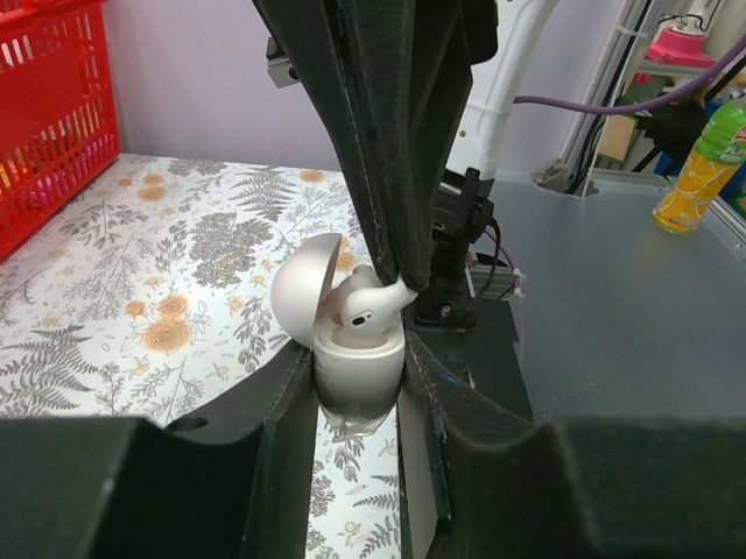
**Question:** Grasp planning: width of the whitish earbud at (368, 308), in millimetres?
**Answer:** 12

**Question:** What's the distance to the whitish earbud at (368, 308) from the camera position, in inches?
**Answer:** 4.5

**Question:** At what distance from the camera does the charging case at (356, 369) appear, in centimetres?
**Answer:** 10.9

